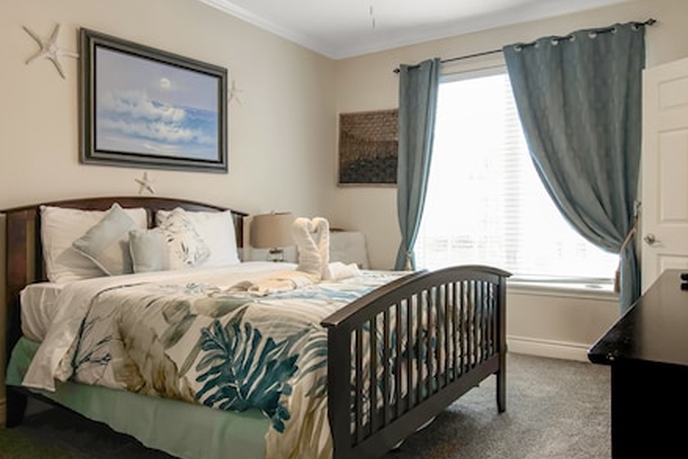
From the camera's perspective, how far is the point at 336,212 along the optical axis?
17.1ft

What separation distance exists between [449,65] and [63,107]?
2.94 m

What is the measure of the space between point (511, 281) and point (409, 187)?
3.98 ft

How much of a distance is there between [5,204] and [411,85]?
10.5ft

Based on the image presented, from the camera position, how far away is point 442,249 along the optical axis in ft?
15.3

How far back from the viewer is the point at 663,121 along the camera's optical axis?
3258 millimetres

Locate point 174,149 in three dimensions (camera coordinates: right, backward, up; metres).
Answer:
(-1.15, -3.73, 0.54)

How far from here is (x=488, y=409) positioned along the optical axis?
2.89m

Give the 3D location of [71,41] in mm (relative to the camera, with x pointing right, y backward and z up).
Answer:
(-1570, -3221, 1082)

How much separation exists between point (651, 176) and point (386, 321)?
240 centimetres

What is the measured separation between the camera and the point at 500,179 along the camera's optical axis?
4.36 meters

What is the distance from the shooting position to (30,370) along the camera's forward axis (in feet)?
8.06

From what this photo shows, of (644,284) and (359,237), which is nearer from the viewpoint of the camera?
(644,284)

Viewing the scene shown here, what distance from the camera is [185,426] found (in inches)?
77.7

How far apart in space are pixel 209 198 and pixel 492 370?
238cm

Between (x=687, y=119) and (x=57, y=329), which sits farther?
(x=687, y=119)

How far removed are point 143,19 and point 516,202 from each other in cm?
301

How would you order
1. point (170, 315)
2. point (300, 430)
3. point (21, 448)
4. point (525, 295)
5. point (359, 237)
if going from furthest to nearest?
point (359, 237)
point (525, 295)
point (21, 448)
point (170, 315)
point (300, 430)

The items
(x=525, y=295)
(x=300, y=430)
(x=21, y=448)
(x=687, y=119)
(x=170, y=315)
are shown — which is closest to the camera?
(x=300, y=430)

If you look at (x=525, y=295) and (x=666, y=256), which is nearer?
(x=666, y=256)

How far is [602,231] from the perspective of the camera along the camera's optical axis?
148 inches

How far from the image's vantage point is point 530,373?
11.7ft

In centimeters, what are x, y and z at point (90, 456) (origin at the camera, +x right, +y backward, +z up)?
(-115, -243, -104)
